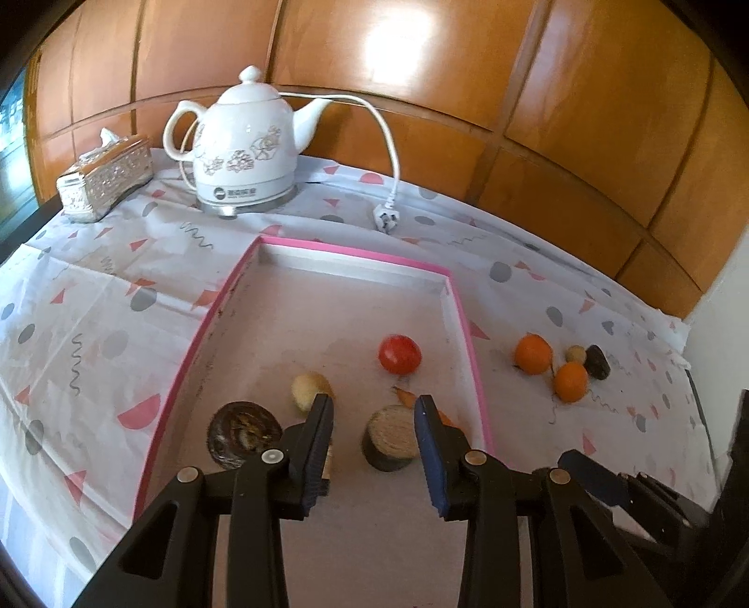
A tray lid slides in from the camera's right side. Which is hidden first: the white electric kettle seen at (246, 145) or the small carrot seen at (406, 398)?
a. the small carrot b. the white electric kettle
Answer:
a. the small carrot
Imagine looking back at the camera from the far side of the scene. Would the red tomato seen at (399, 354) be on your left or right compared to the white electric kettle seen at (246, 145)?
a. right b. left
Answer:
b. left
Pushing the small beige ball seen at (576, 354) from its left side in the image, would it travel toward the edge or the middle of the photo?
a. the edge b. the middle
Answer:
a. the edge
